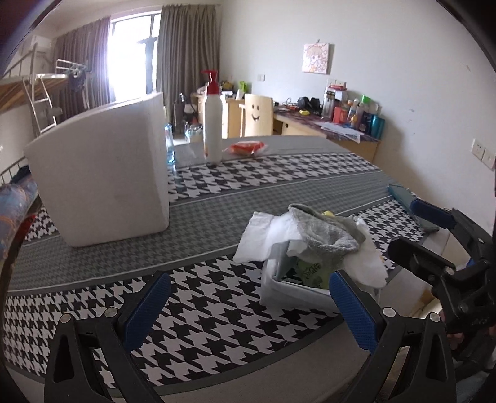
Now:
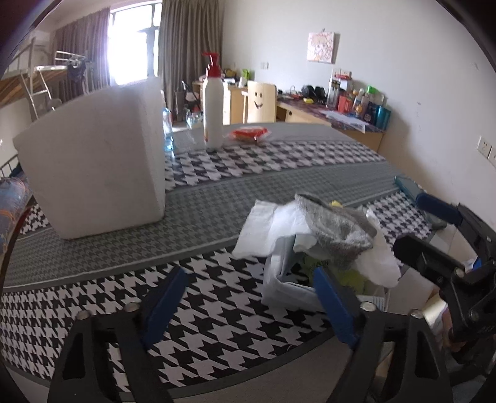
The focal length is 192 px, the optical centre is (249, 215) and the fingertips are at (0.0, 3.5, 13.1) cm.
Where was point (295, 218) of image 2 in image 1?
[289, 227]
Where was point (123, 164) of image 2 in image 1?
[131, 178]
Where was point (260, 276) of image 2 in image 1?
[258, 280]
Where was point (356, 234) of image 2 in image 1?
[343, 239]
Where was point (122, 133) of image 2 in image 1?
[131, 149]
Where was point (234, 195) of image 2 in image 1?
[234, 207]
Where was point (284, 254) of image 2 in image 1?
[278, 258]
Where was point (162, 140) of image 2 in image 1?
[165, 155]
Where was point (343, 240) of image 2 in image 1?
[331, 244]
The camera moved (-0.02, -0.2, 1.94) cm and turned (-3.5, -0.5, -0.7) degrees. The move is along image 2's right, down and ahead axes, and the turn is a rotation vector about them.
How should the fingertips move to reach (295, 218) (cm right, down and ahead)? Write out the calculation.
In image 1: (289, 227)
Lens distortion: small
Without the rotation = (289, 227) rotated by (3.5, 0.5, 0.7) degrees = (291, 216)
Disparity in x = 291 − 295 = -4 px, too small to triangulate
Estimated depth ≈ 14.8 cm
Right of the camera = (x − centre x) × depth ÷ focal length = (295 − 249) × 14.8 ÷ 192 = 3.5 cm
Down from the camera = (y − centre y) × depth ÷ focal length = (218 − 215) × 14.8 ÷ 192 = 0.2 cm
Offset = (right, down, depth) − fingertips = (3.5, 0.2, 14.8) − (0.0, 3.5, 13.1) = (3.5, -3.3, 1.7) cm
Between the fingers? no
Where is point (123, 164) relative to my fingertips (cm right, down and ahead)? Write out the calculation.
In image 1: (131, 178)
Lens distortion: too large to triangulate
Estimated depth ≈ 14.6 cm
Right of the camera ≈ -11.8 cm
Down from the camera ≈ -4.8 cm
Offset = (right, down, depth) − fingertips = (-11.8, -4.8, 14.6) − (0.0, 3.5, 13.1) = (-11.8, -8.3, 1.5) cm
Between the fingers? no
